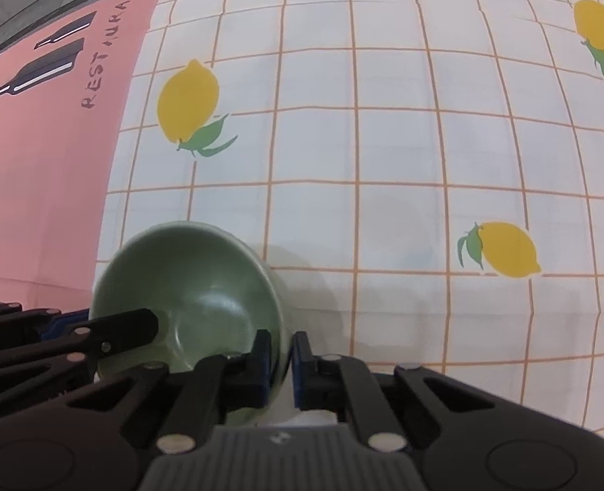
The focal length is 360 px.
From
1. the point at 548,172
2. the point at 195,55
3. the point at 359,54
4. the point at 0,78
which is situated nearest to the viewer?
the point at 548,172

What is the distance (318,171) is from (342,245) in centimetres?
4.5

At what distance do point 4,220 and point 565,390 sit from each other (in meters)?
0.447

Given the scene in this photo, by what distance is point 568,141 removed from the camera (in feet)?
0.583

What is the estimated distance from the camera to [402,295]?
18.2 centimetres

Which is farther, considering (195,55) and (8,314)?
(195,55)

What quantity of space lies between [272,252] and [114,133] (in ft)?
0.512

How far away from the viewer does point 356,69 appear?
209 millimetres

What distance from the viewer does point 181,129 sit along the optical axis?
223mm

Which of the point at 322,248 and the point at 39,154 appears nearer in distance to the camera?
the point at 322,248

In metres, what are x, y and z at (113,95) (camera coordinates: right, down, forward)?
(-0.149, -0.122, 0.242)

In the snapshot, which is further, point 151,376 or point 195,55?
point 195,55

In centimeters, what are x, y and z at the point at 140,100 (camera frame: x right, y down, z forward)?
(-11.9, -11.0, 23.5)

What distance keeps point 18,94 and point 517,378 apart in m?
0.502

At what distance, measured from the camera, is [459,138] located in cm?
19.1

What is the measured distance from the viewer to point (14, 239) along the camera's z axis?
238 millimetres

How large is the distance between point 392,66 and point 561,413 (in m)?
0.236

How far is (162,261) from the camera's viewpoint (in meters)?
0.148

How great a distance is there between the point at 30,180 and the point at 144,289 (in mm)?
202

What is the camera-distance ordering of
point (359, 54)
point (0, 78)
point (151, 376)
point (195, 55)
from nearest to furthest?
point (151, 376)
point (359, 54)
point (195, 55)
point (0, 78)

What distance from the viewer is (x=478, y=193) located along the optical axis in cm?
18.4

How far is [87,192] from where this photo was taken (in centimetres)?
22.9

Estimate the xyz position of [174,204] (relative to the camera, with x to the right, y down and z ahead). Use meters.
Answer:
(-0.079, -0.026, 0.213)
